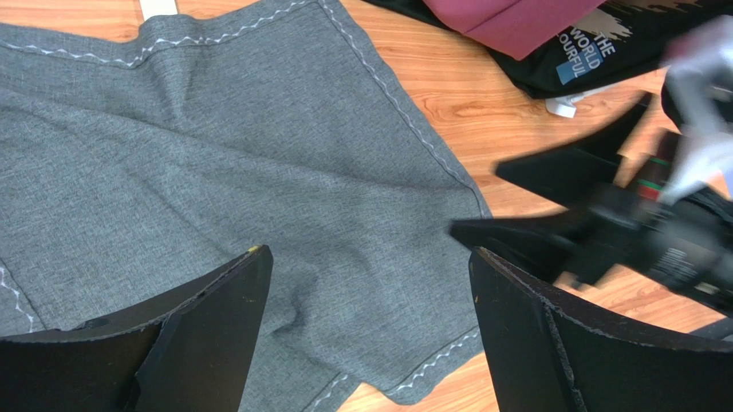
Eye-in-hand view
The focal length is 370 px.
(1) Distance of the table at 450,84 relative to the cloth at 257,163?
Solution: 27.2 centimeters.
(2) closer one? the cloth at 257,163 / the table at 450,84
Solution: The cloth.
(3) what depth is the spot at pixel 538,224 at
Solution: 21.9 centimeters.
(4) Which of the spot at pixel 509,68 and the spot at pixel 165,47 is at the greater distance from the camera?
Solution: The spot at pixel 509,68.
